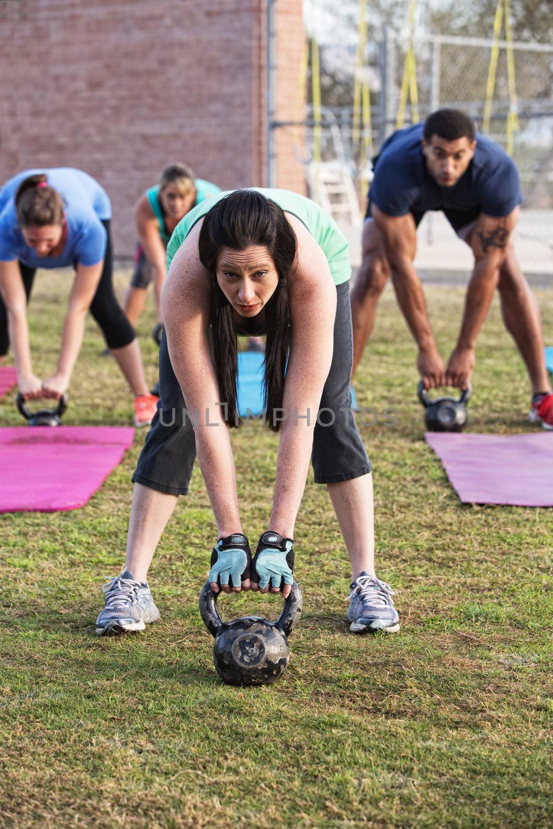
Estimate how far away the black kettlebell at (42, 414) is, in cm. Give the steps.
Edges: (16, 403), (67, 406)
Actual span: about 31.0 cm
Apparent span = sqrt((67 - 16)^2 + (406 - 403)^2) = 51 px
Focal length: about 910 px
Depth = focal length * actual span / apparent span = 910 * 31.0 / 51 = 553.1 cm
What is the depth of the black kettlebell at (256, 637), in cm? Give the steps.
Edges: (294, 581), (225, 682)
Actual span: about 34.1 cm
Apparent span = sqrt((294 - 225)^2 + (682 - 581)^2) = 122 px
Depth = focal length * actual span / apparent span = 910 * 34.1 / 122 = 254.4 cm
